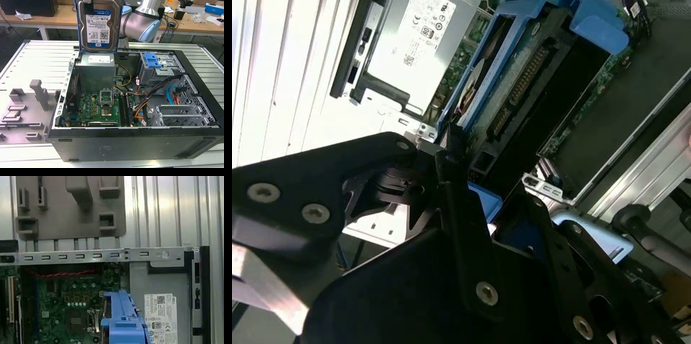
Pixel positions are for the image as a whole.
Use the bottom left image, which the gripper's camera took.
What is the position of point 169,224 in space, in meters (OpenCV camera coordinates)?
(0.112, -0.068, 0.502)

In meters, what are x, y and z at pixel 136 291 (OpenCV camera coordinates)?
(0.033, 0.043, 0.342)

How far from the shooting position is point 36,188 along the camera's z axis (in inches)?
19.18

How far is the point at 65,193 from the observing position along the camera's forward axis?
0.490 meters

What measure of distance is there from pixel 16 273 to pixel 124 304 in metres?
0.338

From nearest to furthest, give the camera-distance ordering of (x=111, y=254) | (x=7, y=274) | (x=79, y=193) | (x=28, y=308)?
(x=111, y=254) → (x=79, y=193) → (x=28, y=308) → (x=7, y=274)

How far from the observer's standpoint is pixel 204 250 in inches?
12.92

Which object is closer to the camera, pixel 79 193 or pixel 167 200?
pixel 79 193

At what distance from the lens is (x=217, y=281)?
50.5 cm

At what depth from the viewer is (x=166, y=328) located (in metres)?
0.342

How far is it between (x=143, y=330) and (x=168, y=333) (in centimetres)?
22.8

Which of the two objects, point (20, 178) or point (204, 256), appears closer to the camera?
point (204, 256)

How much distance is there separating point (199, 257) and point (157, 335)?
117 millimetres

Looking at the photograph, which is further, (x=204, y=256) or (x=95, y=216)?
(x=95, y=216)

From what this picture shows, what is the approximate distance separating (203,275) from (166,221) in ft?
0.645

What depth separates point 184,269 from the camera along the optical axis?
0.339m

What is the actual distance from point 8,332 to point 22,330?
0.286 feet

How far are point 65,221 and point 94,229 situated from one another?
5.8 centimetres

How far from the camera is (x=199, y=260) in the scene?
1.088ft

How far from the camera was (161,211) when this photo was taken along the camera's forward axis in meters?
0.502

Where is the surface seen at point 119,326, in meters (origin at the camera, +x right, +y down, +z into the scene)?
(0.004, 0.037, 0.141)

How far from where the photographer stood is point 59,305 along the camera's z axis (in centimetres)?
48.2

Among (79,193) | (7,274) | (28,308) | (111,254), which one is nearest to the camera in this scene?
(111,254)
